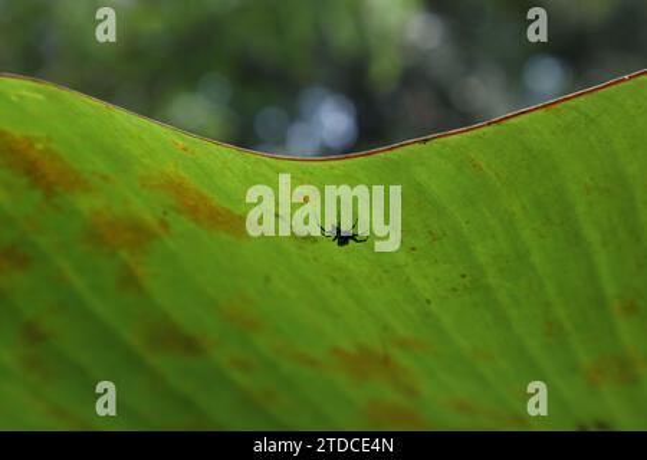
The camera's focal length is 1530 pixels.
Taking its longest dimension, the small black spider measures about 1.1 centimeters.
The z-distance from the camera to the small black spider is 36.2 centimeters.
